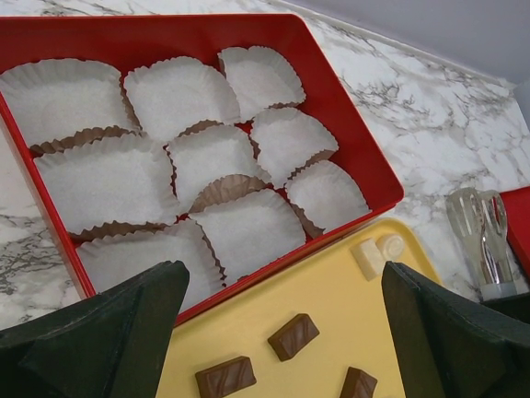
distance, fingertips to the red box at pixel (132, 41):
22 centimeters
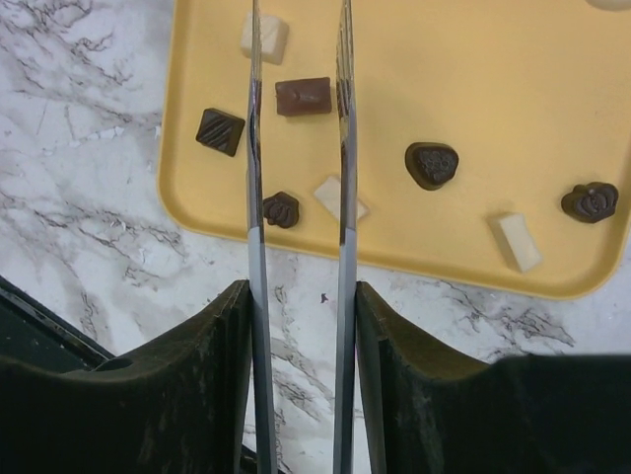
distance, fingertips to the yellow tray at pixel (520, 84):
20 centimeters
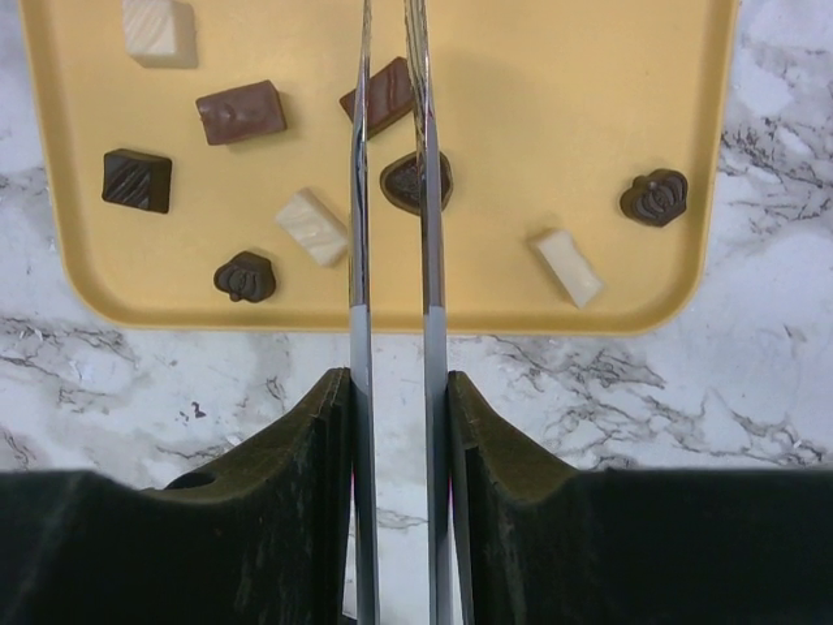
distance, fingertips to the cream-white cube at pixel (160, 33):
19 centimeters
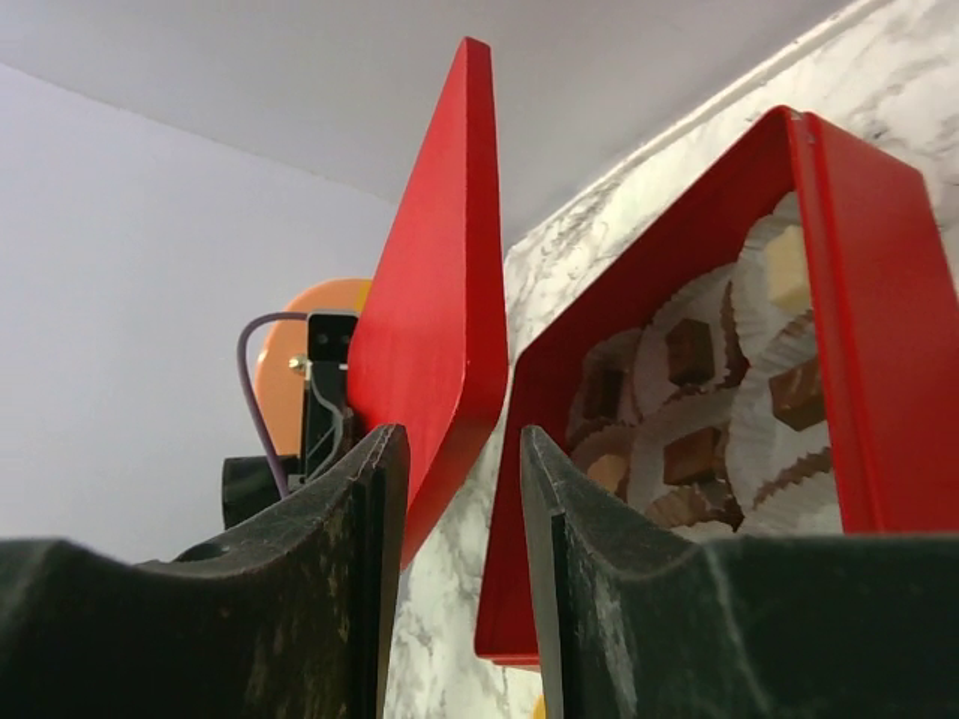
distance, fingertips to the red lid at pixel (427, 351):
6 centimeters
